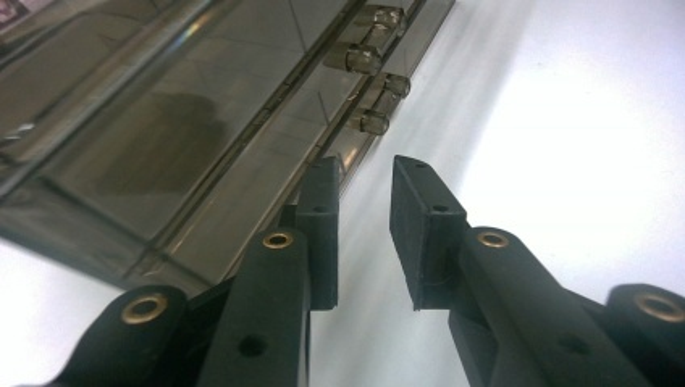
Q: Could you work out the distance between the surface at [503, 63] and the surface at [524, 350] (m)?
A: about 0.183 metres
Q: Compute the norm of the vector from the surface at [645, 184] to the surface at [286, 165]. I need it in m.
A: about 0.146 metres
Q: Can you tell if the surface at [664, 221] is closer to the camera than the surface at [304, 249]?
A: no
